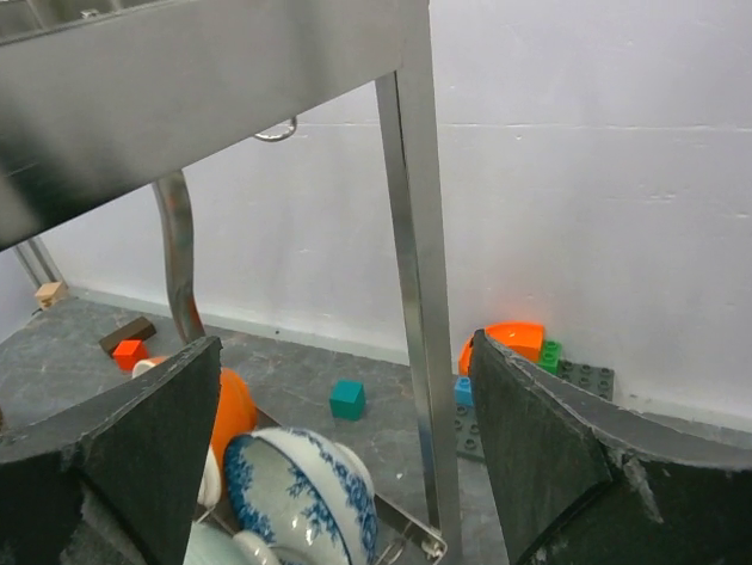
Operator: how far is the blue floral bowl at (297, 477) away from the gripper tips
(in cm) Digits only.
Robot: 14
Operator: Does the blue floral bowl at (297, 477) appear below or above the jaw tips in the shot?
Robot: below
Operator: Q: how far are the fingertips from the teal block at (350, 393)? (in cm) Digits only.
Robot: 33
